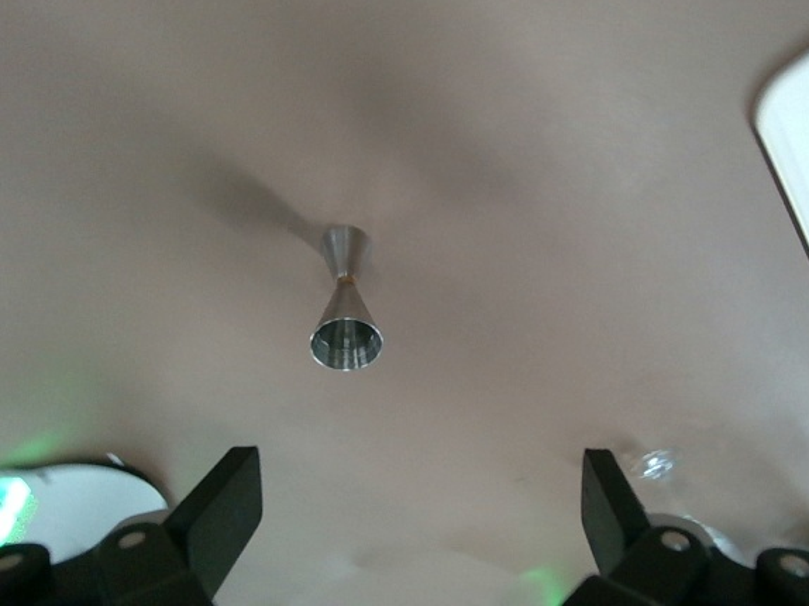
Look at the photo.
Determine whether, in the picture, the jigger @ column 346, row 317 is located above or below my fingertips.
above
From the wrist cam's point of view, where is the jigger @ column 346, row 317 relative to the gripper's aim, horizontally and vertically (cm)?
left: 6.0 centimetres, up: 1.7 centimetres
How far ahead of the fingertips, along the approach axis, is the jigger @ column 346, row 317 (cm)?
19.0 centimetres
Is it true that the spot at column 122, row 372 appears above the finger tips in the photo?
yes
